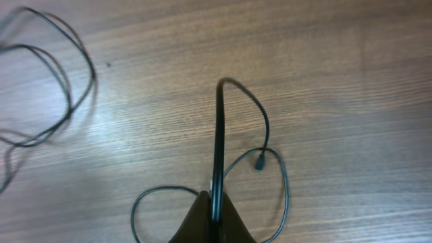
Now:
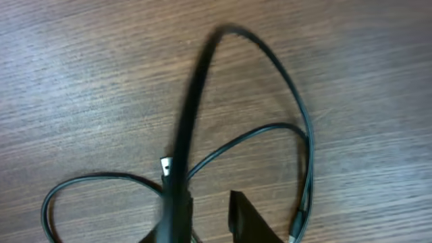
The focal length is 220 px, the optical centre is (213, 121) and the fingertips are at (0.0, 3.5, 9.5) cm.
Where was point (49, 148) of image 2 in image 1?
[143, 167]
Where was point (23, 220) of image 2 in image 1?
[119, 209]
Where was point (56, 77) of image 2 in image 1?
[156, 129]
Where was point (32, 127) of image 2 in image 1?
[137, 154]
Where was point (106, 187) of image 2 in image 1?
[171, 194]
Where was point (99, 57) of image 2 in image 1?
[180, 121]
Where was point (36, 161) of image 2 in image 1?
[134, 174]
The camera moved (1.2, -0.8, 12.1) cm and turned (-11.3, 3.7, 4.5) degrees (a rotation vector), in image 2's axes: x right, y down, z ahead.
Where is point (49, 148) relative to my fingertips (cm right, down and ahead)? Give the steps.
In image 1: (143, 167)
Lens distortion: small
Corrected for the turn = (143, 167) rotated by (11.3, -3.7, -4.5) degrees = (131, 129)
Parallax in x = 131 − 49 = 82 px
Pixels from centre = 131 − 213 = -82 px
Depth = (focal length × move right − pixels from centre × move ahead) / parallax = (220 × 1.2 − (-82) × 12.1) / 82 = (264 − (-992.2)) / 82 = 1256.2 / 82 = 15.3 cm
Right of the camera ≈ -11.6 cm
Down from the camera ≈ 2.0 cm
Offset = (right, down, depth) − fingertips = (-11.6, 2.0, 15.3) − (0.0, 3.5, 9.5) = (-11.6, -1.5, 5.8) cm
Between the fingers? no
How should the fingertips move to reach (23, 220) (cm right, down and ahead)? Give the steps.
In image 1: (119, 209)
Lens distortion: small
Corrected for the turn = (119, 209) rotated by (11.3, -3.7, -4.5) degrees = (113, 171)
Parallax in x = 113 − 23 = 90 px
Pixels from centre = 113 − 213 = -100 px
Depth = (focal length × move right − pixels from centre × move ahead) / parallax = (220 × 1.2 − (-100) × 12.1) / 90 = (264 − (-1210)) / 90 = 1474 / 90 = 16.4 cm
Right of the camera ≈ -14.4 cm
Down from the camera ≈ 7.5 cm
Offset = (right, down, depth) − fingertips = (-14.4, 7.5, 16.4) − (0.0, 3.5, 9.5) = (-14.4, 4.0, 6.9) cm
Between the fingers? no
